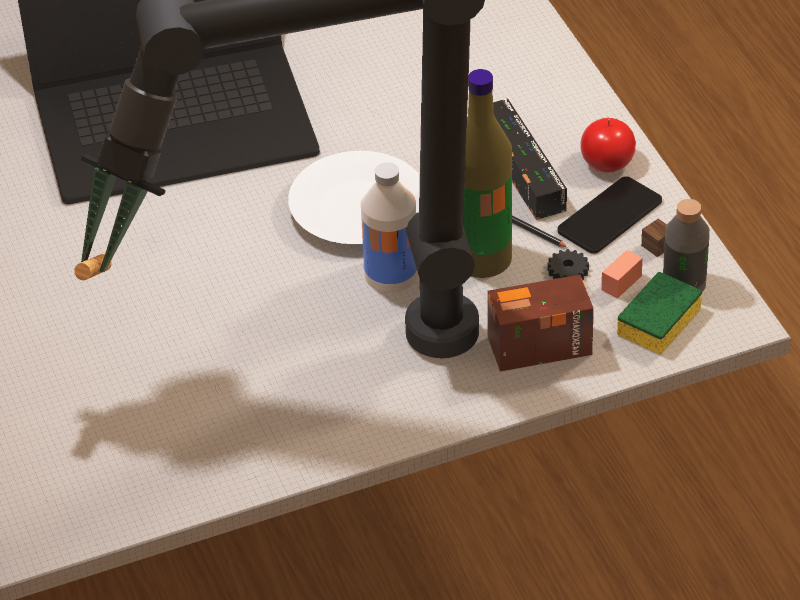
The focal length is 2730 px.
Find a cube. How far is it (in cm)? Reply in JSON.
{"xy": [654, 237], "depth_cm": 348.6}
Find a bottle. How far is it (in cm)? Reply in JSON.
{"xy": [487, 181], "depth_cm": 337.0}
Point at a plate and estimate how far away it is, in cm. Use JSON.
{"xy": [341, 192], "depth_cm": 360.2}
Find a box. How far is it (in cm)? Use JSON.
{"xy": [531, 166], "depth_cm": 357.2}
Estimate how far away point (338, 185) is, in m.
3.61
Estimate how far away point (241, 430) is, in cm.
330.7
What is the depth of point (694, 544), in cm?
399.1
